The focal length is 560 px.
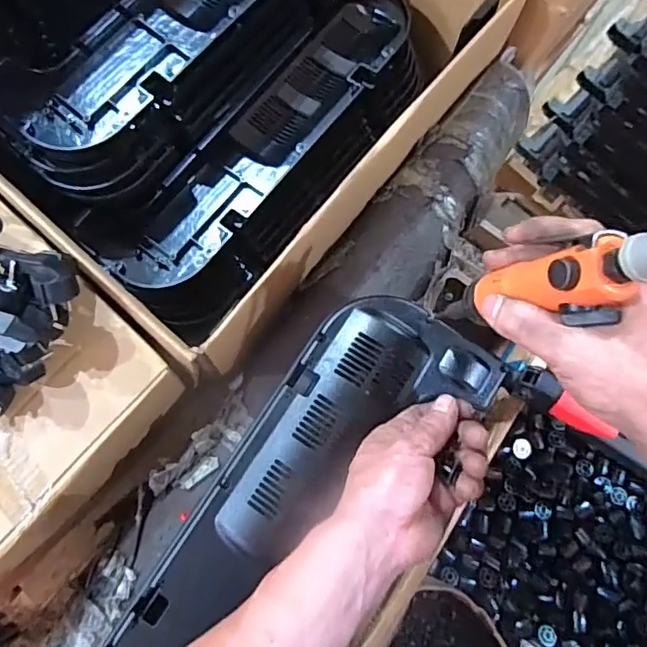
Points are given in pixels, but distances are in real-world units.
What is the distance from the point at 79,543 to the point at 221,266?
0.401 meters

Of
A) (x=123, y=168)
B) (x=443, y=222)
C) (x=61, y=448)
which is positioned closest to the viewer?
(x=61, y=448)

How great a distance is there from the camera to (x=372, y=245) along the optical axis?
1.987ft

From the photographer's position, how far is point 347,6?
67.2 centimetres

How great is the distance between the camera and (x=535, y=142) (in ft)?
4.880

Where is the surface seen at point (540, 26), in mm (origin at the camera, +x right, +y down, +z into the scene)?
(244, -341, 656)

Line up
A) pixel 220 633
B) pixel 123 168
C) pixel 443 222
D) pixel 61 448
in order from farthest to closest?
pixel 443 222, pixel 123 168, pixel 61 448, pixel 220 633

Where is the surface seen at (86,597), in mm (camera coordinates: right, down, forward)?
(-231, 263, 524)

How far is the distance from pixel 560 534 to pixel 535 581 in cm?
6.6

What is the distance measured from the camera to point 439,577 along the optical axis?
68.0 cm

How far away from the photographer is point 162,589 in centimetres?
48.1

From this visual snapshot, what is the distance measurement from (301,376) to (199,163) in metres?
0.281

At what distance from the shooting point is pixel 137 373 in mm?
493

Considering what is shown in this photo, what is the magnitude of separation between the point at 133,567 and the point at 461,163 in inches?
21.41

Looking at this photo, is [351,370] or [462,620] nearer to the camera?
[351,370]

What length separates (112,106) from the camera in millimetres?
526

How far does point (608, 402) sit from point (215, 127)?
1.592ft

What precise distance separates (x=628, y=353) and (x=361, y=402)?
23.5cm

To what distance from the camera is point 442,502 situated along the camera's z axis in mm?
464

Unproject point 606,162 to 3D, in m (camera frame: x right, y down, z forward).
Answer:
(0.651, -0.380, 1.378)

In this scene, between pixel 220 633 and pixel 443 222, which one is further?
pixel 443 222

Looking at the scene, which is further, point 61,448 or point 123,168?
point 123,168

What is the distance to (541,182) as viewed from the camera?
1461 mm
